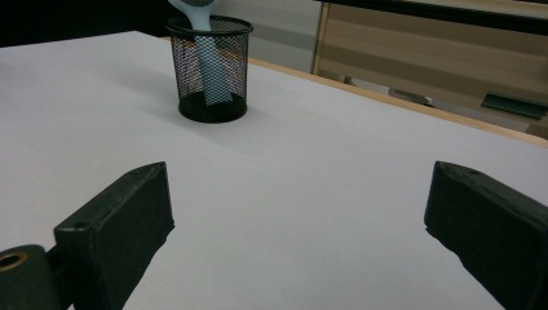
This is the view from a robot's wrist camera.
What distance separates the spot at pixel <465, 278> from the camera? It's roughly 178 millimeters from the lens.
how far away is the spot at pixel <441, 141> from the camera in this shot 328 millimeters.
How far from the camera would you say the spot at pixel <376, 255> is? 187 millimeters from the camera.
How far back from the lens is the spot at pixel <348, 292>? 163 millimeters.
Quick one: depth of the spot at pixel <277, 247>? About 185 millimeters.
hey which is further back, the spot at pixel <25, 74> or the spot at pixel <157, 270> The spot at pixel <25, 74> is further away.
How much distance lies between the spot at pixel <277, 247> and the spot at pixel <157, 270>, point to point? It's about 74 millimeters.
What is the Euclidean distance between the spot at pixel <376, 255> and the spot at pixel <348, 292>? Just about 38 millimeters.
